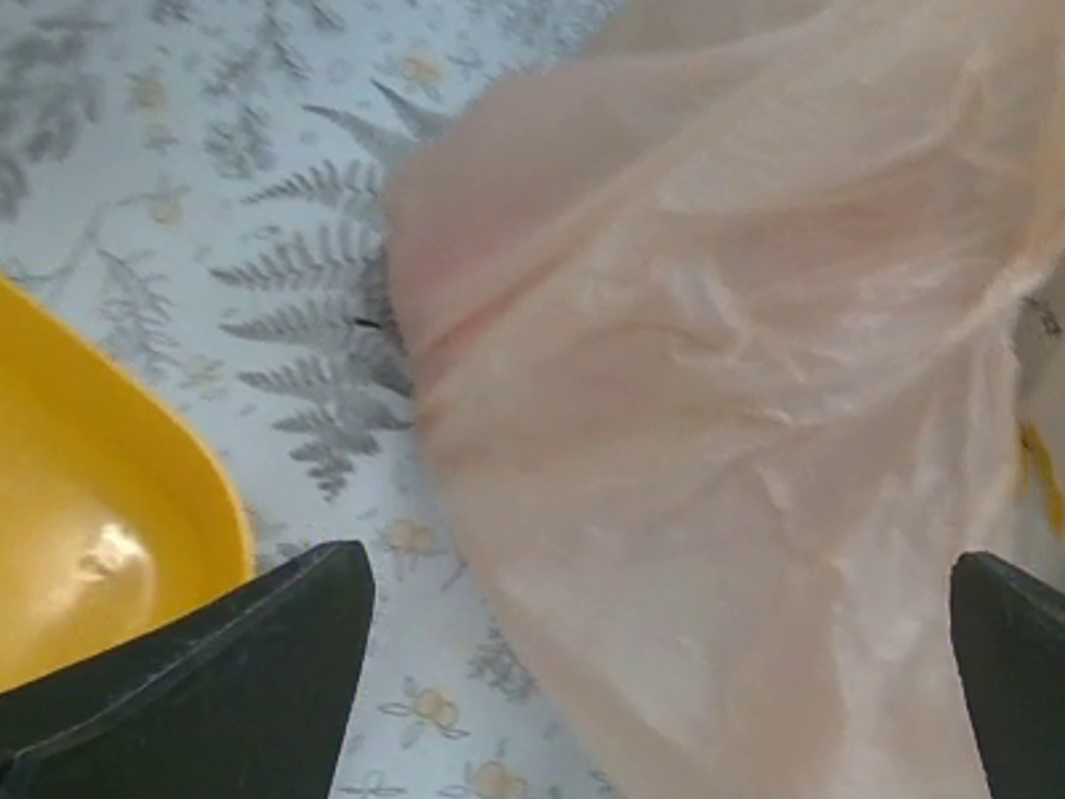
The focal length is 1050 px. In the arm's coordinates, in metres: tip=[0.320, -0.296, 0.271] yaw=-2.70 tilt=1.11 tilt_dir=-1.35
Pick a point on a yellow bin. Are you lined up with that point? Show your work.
Yellow bin: at (33, 515)
Where the gripper would land if lowered straight down: (394, 614)
Gap right in the picture ≈ -0.116 m
Gap up in the picture ≈ 0.029 m
Picture right, in the arm's axes = (cos(yaw), sin(yaw)) = (cos(-2.70), sin(-2.70)) = (-0.904, -0.427)
Picture up, in the arm's axes = (-sin(yaw), cos(yaw)) = (0.427, -0.904)
Move = gap right · picture right + gap up · picture up = -0.116 · (-0.904, -0.427) + 0.029 · (0.427, -0.904) = (0.117, 0.023) m
New position = tip + move = (0.320, -0.296) + (0.117, 0.023) = (0.437, -0.273) m
Distance to move = √(0.117² + 0.023²) = 0.119 m
Lined up (within 0.02 m)? 0.119 ≥ 0.02, so no
